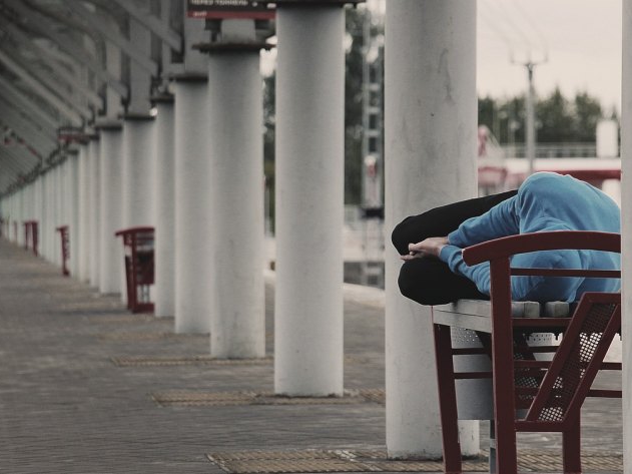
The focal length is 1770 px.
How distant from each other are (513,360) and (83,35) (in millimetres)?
29455

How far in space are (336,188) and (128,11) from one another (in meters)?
7.30

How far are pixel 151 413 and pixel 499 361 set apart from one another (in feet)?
18.8

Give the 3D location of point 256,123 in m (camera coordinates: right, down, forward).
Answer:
(-0.53, -1.02, 15.96)

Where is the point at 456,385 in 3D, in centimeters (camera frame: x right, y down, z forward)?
(53, 56, 675)

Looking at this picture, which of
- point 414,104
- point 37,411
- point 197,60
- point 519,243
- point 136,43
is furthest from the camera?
point 136,43

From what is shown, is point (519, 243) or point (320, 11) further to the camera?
point (320, 11)

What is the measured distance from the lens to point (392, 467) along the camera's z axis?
865cm

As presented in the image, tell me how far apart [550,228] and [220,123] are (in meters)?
10.0

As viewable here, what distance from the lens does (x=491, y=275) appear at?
585cm

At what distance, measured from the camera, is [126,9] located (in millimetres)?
19167

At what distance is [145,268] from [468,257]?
62.2ft

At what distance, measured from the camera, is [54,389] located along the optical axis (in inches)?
513

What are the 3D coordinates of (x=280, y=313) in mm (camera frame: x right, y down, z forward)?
(-251, 545, 12686)

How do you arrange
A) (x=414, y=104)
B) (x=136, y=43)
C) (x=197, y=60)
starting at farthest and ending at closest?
(x=136, y=43) → (x=197, y=60) → (x=414, y=104)

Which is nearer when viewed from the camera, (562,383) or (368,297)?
(562,383)

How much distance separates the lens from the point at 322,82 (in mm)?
12470

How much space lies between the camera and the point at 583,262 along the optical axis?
6158mm

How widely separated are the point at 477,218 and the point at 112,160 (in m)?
24.6

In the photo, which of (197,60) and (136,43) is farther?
(136,43)

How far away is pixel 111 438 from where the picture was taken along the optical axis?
32.4 ft

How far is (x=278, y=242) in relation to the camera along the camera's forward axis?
12639 millimetres

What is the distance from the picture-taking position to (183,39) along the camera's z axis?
19.5 metres
